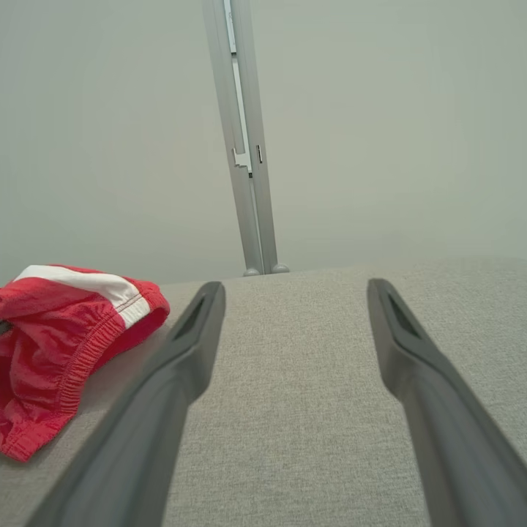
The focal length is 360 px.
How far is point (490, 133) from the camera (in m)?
0.70
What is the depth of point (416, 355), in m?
0.08
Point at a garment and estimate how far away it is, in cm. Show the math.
Position in the image: (83, 313)
Edges: (12, 281), (53, 437)
Size in the image = sqrt((53 - 12)^2 + (437 - 281)^2) = 161 px
True size ≈ 11.6 cm
Depth = focal length * true size / size in the image = 360 * 11.6 / 161 = 25.9 cm
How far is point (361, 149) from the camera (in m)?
0.71
